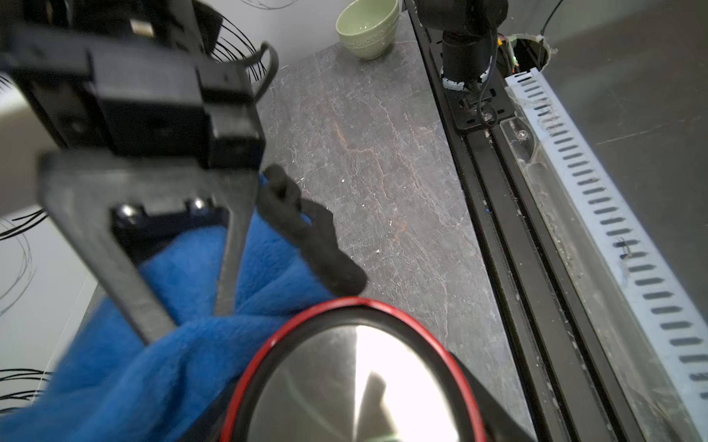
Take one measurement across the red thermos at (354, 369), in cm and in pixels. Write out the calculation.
Real size ≈ 5.9 cm
Edges: (246, 369), (461, 369)
Apparent size = 461 - 246 = 215 px
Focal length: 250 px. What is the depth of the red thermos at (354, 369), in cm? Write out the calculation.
Depth = focal length × real size / apparent size = 250 × 5.9 / 215 = 6.9 cm
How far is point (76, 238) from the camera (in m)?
0.078
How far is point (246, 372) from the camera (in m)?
0.068
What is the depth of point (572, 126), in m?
0.290
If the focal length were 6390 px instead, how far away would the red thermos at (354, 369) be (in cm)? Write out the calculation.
Depth = focal length × real size / apparent size = 6390 × 5.9 / 215 = 175.4 cm
